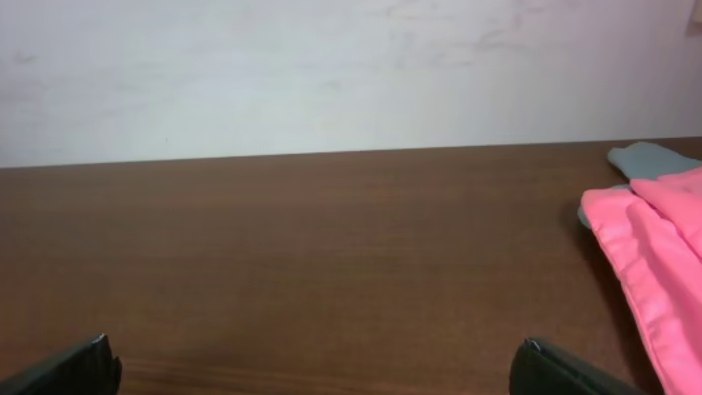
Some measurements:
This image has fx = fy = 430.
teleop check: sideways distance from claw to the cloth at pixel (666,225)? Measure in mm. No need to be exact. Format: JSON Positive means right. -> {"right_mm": 279}
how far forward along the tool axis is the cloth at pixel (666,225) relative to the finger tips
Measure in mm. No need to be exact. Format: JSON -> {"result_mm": 229}
